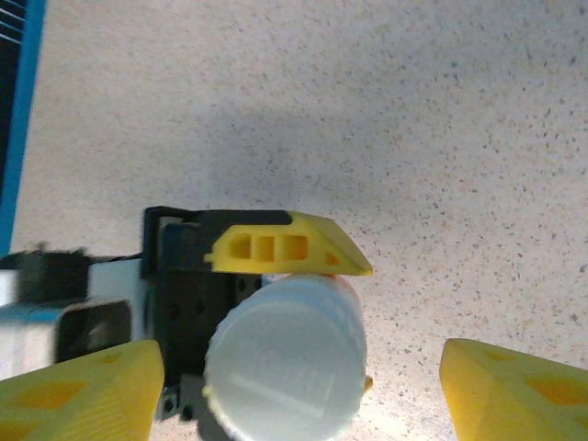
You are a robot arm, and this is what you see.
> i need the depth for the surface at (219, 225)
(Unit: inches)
5.9 inches
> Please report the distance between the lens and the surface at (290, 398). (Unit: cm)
8.9 centimeters
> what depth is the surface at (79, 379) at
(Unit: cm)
7.0 centimeters
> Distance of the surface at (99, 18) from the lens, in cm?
47.8 centimeters
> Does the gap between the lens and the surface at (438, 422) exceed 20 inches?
No
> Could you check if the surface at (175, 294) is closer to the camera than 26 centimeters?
Yes
